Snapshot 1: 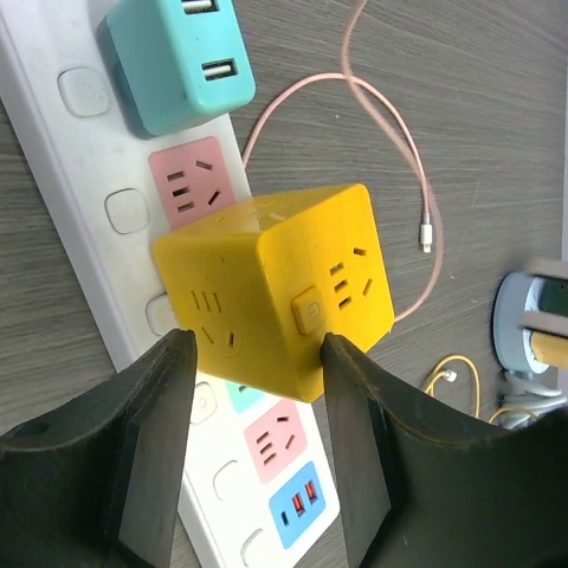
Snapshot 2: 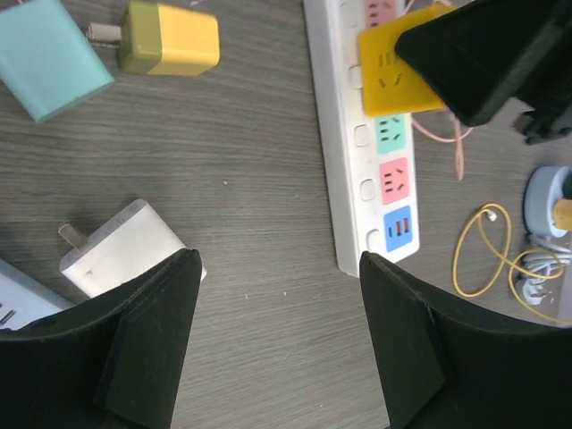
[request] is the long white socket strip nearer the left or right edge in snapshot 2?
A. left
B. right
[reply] B. right
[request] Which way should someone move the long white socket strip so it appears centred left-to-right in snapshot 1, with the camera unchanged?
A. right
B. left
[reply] A. right
